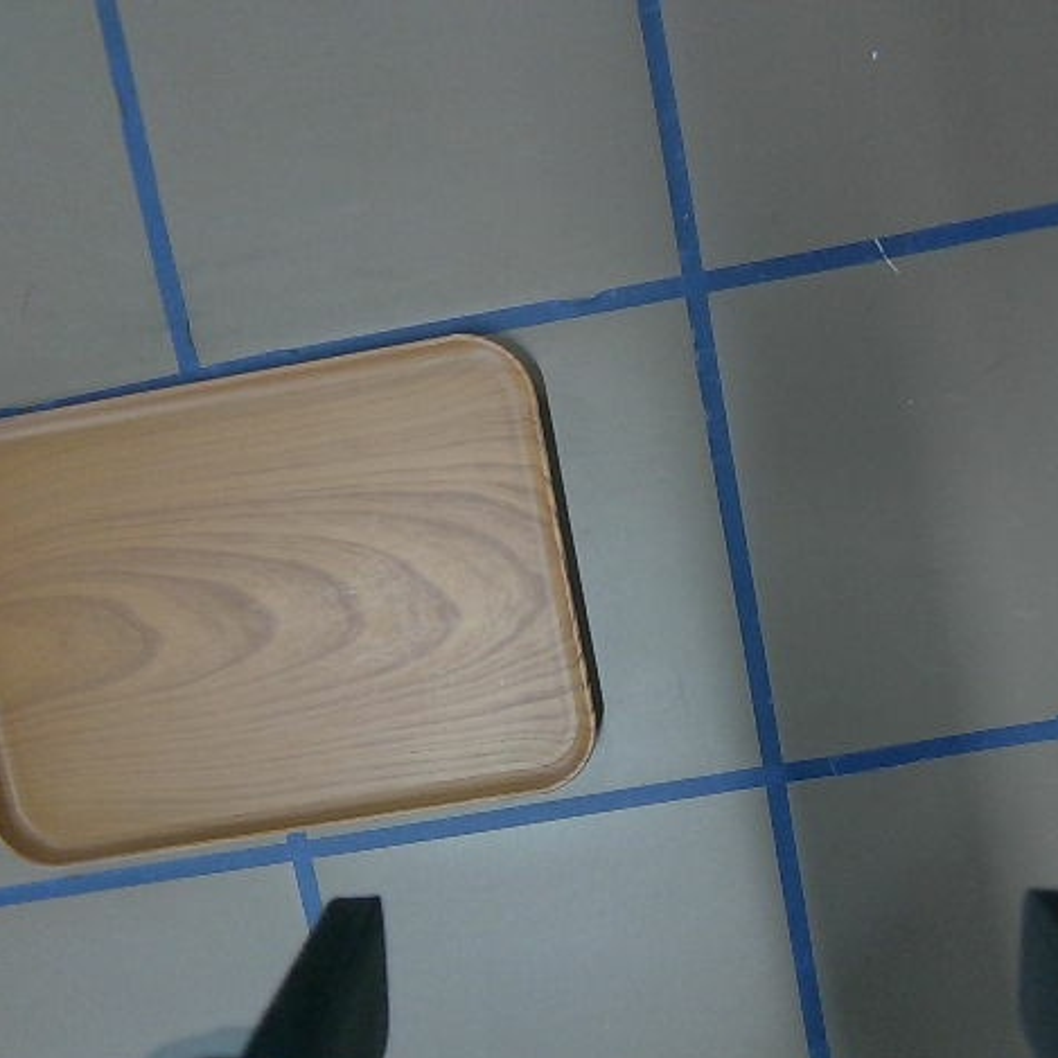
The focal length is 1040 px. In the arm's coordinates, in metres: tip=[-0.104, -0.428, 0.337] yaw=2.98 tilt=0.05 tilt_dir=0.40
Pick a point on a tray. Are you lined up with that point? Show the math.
Tray: pixel (256, 603)
Spot straight below the gripper: (672, 569)
Gap right in the picture ≈ -0.202 m
Gap up in the picture ≈ -0.015 m
Picture right, in the arm's axes = (cos(yaw), sin(yaw)) = (cos(2.98), sin(2.98)) = (-0.987, 0.161)
Picture up, in the arm's axes = (-sin(yaw), cos(yaw)) = (-0.161, -0.987)
Move = gap right · picture right + gap up · picture up = -0.202 · (-0.987, 0.161) + (-0.015) · (-0.161, -0.987) = (0.202, -0.018) m
Target = tip + move = (-0.104, -0.428) + (0.202, -0.018) = (0.098, -0.446) m
Distance to move = √(0.202² + (-0.018)²) = 0.203 m
Lined up (within 0.02 m)? 0.203 ≥ 0.02, so no
